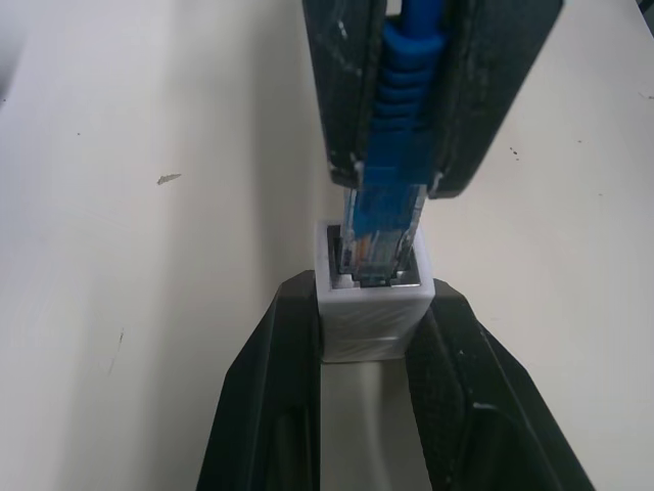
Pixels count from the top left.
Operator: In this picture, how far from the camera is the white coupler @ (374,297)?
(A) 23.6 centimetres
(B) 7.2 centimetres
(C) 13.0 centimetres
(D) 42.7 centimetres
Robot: (B) 7.2 centimetres
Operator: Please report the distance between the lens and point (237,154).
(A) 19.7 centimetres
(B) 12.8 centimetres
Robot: (B) 12.8 centimetres
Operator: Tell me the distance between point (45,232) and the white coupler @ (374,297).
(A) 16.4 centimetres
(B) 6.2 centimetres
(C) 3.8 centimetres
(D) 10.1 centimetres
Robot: (D) 10.1 centimetres
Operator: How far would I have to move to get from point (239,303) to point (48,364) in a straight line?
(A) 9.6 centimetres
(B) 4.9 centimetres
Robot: (B) 4.9 centimetres
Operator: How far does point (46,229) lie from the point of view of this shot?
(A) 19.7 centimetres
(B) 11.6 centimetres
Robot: (B) 11.6 centimetres
